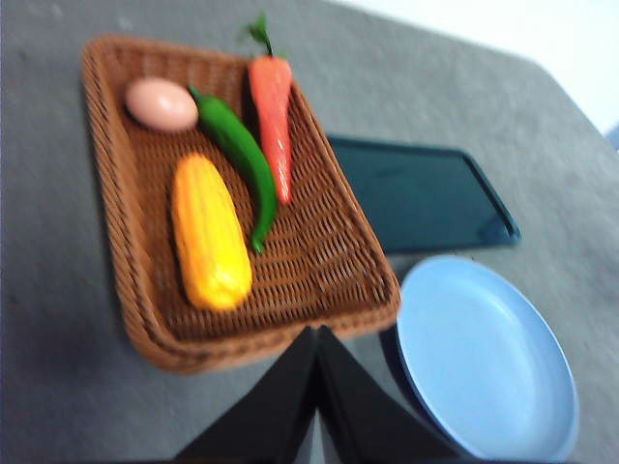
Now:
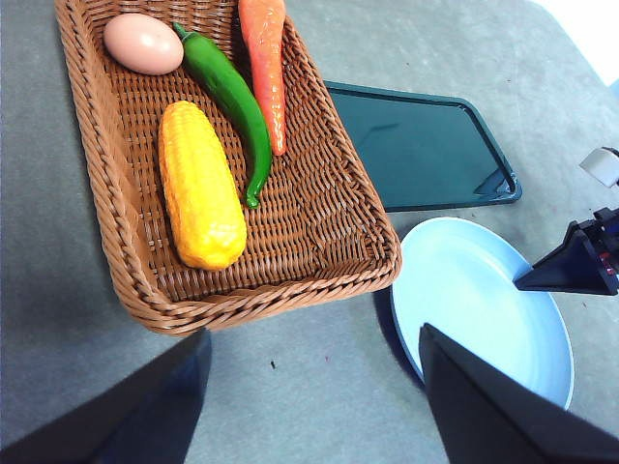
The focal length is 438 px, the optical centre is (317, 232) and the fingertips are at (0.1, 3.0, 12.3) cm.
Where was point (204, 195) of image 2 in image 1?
[213, 242]
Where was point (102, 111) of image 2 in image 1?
[121, 166]
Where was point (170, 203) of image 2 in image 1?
[181, 249]
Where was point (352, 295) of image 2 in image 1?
[353, 336]
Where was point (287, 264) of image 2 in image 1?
[291, 305]
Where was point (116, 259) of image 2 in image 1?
[129, 301]
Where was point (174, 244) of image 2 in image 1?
[183, 287]
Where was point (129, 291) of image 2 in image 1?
[139, 331]
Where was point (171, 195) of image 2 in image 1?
[182, 242]
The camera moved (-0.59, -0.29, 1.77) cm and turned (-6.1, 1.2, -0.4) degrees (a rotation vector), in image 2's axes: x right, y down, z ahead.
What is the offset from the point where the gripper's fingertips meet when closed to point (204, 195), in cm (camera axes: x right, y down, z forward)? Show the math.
In image 1: (213, 242)
Lens distortion: small
With the camera's turn undone = (213, 242) rotated by (6.1, -1.2, 0.4) degrees = (203, 194)
Shift in x = 203 - 204 = -1 px, too small to triangulate
Depth by eye ~ 28.6 cm
Right of the camera = (x - centre x) * depth / focal length = (204 - 317) * 28.6 / 438 = -7.4 cm
Down from the camera = (y - centre y) * depth / focal length = (195 - 232) * 28.6 / 438 = -2.4 cm
Offset = (right, down, depth) - fingertips = (-7.4, -2.4, 28.6) - (0.1, 3.0, 12.3) = (-7.5, -5.4, 16.3) cm
Between the fingers? no
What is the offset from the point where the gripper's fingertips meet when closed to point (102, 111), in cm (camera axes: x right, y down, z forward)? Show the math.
In image 1: (121, 166)
Lens distortion: small
With the camera's turn undone = (121, 166) rotated by (6.1, -1.2, 0.4) degrees = (106, 115)
Shift in x = 106 - 102 = 4 px, too small to triangulate
Depth by eye ~ 28.8 cm
Right of the camera = (x - centre x) * depth / focal length = (102 - 317) * 28.8 / 438 = -14.1 cm
Down from the camera = (y - centre y) * depth / focal length = (111 - 232) * 28.8 / 438 = -8.0 cm
Offset = (right, down, depth) - fingertips = (-14.1, -8.0, 28.8) - (0.1, 3.0, 12.3) = (-14.2, -11.0, 16.5) cm
Between the fingers? no
